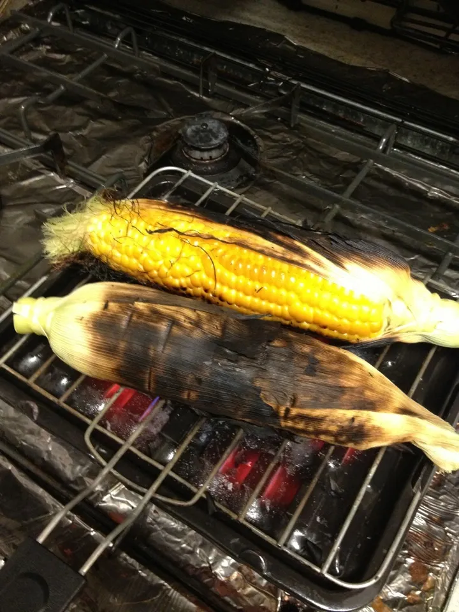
Please tell me the depth of the black burner cap near [205, 133] as seen from the camera. Report lengths in cm. Format: JSON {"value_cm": 49.3}
Longest side of the black burner cap near [205, 133] — how long in cm? Format: JSON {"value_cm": 3.6}
